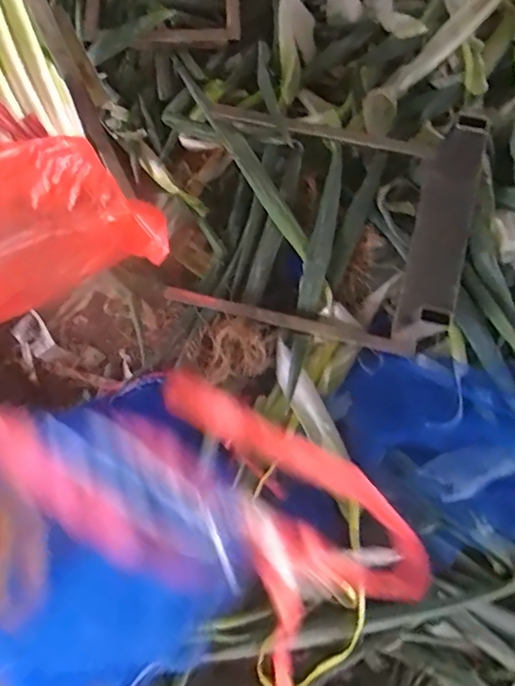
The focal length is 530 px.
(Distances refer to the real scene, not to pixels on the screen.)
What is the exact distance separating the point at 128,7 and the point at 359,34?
0.44 m

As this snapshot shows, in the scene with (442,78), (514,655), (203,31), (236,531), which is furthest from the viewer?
(203,31)

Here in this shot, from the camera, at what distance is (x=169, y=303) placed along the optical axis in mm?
828

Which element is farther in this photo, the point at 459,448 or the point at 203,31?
the point at 203,31

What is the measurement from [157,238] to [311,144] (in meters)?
0.39

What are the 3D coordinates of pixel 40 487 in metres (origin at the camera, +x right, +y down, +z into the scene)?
(-0.074, 0.048, 0.182)

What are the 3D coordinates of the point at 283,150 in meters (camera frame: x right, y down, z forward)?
(0.043, -0.328, 0.872)

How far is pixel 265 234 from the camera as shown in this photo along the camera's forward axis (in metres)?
0.83

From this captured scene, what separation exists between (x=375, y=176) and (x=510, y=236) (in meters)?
0.23

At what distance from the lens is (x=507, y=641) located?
73.3cm

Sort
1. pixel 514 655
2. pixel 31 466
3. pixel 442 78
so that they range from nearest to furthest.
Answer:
pixel 31 466
pixel 514 655
pixel 442 78

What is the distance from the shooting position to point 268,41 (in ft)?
3.08

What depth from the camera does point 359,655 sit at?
73.5cm

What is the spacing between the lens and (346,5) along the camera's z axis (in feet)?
3.00

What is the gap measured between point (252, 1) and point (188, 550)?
41.71 inches

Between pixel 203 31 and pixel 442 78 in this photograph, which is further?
pixel 203 31

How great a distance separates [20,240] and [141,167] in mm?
427

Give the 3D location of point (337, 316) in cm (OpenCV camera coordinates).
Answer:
(12.3, -4.3, 80.6)

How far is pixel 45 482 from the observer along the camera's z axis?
0.603ft

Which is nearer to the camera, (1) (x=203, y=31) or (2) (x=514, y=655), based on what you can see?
(2) (x=514, y=655)

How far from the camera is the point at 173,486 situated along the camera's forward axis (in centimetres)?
21.0

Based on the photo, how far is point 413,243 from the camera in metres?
0.81

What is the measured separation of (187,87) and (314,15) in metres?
0.29
